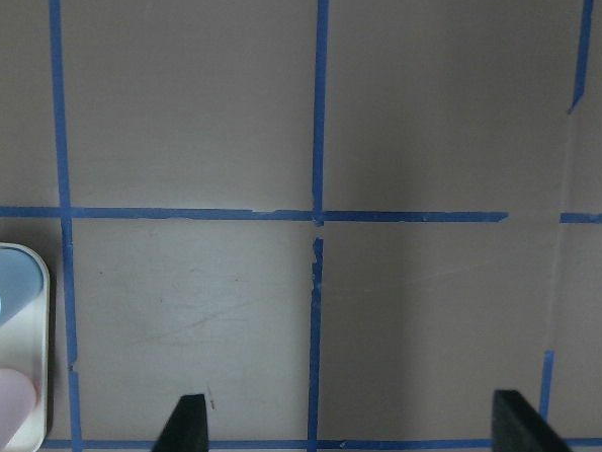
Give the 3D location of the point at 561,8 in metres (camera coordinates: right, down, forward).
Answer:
(0.240, -0.201, 0.430)

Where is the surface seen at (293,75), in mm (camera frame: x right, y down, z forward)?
(-6, -139, 436)

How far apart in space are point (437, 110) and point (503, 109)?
63mm

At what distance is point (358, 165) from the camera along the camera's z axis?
447 mm

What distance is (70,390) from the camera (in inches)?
18.64

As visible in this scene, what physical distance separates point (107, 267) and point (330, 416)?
0.27 metres

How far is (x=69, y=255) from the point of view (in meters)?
0.46

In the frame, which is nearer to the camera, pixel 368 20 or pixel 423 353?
pixel 368 20

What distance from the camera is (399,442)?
48.4cm

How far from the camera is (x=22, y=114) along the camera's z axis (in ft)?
1.44

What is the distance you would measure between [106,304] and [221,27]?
0.28 metres

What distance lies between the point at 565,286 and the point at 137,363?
436 mm

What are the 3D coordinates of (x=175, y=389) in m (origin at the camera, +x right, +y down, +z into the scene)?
(-0.127, 0.165, 0.475)

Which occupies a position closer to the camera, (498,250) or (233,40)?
(233,40)

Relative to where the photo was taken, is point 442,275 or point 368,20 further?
point 442,275

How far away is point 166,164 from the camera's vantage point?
1.462 feet

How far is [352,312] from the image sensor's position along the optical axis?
466 millimetres

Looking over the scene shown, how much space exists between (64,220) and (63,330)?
110mm

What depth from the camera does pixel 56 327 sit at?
46.5cm

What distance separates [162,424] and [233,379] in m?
0.09

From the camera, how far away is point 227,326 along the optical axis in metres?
0.47
